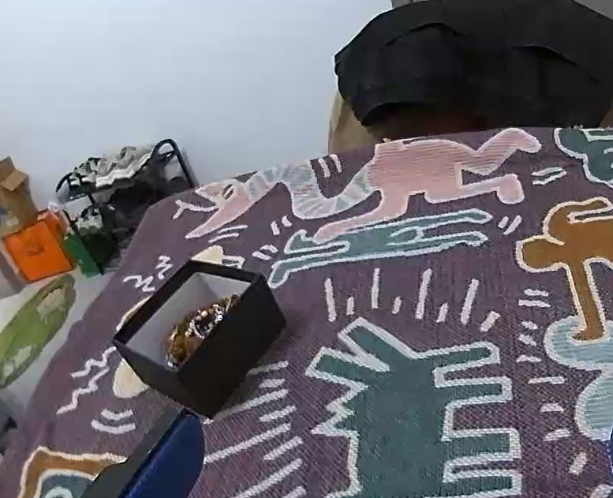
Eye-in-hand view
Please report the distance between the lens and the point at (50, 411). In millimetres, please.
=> approx. 437 mm
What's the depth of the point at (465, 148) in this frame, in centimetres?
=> approx. 54.1 cm
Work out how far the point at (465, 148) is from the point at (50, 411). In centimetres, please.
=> approx. 54.7 cm
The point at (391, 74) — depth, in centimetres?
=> approx. 71.1 cm
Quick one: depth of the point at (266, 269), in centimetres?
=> approx. 51.6 cm
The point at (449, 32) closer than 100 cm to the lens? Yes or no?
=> yes
